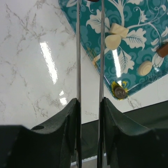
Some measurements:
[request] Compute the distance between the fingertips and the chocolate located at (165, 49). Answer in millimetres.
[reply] The gap from the gripper tips to the chocolate located at (165, 49) is around 249 mm.
